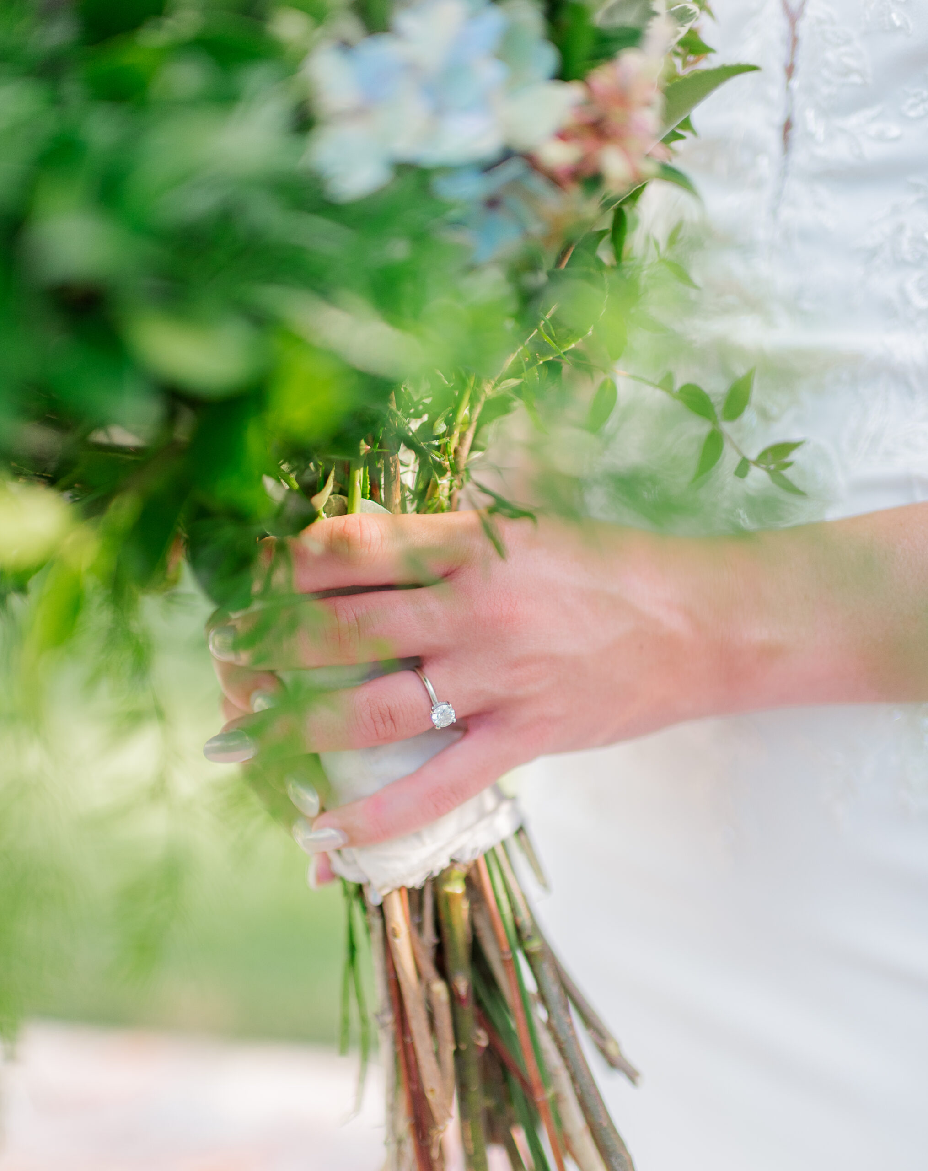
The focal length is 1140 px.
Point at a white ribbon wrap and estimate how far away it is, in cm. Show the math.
Pixel: (425, 841)
Edges: (334, 789), (509, 836)
Size in the image = sqrt((509 - 334)**2 + (836 - 789)**2) = 181 px
True size ~ 5.8 cm
Distance from the camera = focal length * true size / size in the image = 1140 * 5.8 / 181 = 36.5 cm
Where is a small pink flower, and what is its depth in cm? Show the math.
Pixel: (611, 126)
Edges: (565, 187), (660, 54)
Size in the image = sqrt((660 - 565)**2 + (187 - 54)**2) = 163 px
True size ~ 3.6 cm
Distance from the camera = focal length * true size / size in the image = 1140 * 3.6 / 163 = 25.2 cm
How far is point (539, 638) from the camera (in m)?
0.35
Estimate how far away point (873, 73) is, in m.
0.42
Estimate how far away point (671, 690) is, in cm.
39.6
